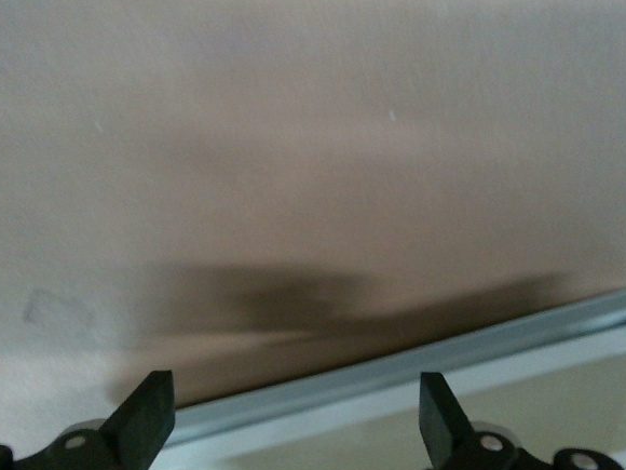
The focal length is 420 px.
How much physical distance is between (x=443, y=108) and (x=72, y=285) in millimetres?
154

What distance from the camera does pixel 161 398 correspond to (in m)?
0.14

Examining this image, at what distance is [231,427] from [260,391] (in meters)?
0.02

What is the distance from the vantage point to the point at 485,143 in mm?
149

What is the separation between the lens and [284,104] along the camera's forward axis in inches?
5.29

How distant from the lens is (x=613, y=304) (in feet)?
0.63

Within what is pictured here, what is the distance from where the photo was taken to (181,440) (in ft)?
0.65

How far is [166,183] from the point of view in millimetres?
145

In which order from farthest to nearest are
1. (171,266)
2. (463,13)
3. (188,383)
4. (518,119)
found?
(188,383), (171,266), (518,119), (463,13)

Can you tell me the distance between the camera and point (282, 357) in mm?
200

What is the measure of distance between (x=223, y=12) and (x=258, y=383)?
0.16m

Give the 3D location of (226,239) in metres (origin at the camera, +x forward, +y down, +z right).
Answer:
(0.160, 0.002, -0.033)

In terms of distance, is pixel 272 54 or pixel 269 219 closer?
pixel 272 54

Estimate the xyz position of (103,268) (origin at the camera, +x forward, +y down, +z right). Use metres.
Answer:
(0.162, 0.013, -0.081)

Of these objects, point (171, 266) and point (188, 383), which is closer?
point (171, 266)

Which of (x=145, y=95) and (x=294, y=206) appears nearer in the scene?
(x=145, y=95)

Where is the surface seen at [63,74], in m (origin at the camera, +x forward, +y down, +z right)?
(0.123, -0.047, -0.073)

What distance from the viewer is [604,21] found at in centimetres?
12.9

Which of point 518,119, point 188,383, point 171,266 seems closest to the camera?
point 518,119

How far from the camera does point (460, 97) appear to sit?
0.14 metres

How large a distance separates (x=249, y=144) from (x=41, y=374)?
147 mm

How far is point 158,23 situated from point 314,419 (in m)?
0.17
